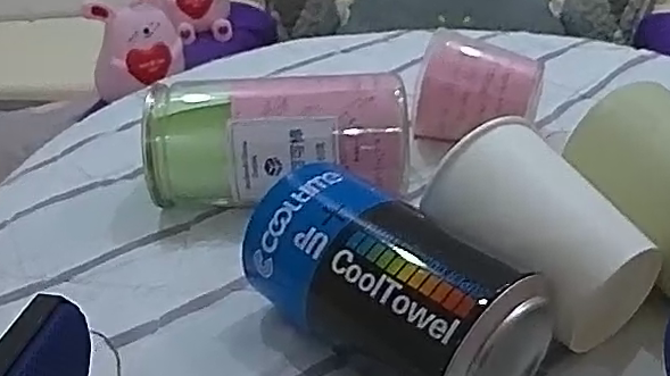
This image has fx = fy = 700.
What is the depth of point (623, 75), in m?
0.506
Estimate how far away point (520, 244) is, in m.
0.262
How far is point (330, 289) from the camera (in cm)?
24.2
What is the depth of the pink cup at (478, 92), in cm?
40.1
